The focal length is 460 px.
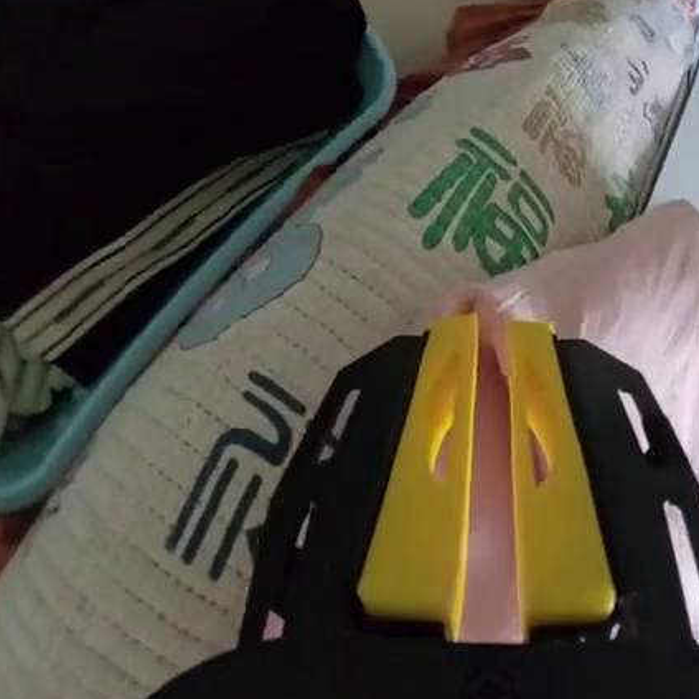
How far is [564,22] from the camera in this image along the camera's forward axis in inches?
15.92

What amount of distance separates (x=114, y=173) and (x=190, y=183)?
7.4 cm

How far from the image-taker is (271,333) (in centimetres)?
20.3

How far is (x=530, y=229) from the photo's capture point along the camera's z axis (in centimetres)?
26.9

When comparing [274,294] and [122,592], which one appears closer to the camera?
[122,592]

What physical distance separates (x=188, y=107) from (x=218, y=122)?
0.03 meters

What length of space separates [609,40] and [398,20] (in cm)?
52.3

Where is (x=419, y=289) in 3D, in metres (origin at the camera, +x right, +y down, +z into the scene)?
(0.033, -0.029, 0.222)

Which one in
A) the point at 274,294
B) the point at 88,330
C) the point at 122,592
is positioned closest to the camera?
the point at 122,592

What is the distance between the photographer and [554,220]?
0.29 metres

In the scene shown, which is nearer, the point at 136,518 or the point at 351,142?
the point at 136,518

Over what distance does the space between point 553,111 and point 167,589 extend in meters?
0.40

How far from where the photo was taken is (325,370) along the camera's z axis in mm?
198

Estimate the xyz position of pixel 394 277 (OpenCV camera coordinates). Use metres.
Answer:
(0.021, -0.034, 0.220)

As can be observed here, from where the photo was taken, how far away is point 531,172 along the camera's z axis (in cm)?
28.5

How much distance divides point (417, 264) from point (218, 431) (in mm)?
121

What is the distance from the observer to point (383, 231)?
0.23 metres

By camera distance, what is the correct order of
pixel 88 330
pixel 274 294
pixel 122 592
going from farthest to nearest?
pixel 88 330, pixel 274 294, pixel 122 592

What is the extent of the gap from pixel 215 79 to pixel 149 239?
0.14 metres

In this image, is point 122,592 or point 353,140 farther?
point 353,140

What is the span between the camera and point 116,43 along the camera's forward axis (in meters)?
0.30

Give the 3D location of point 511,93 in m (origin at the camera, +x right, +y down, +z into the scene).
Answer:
(0.114, -0.198, 0.306)

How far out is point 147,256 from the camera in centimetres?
37.9
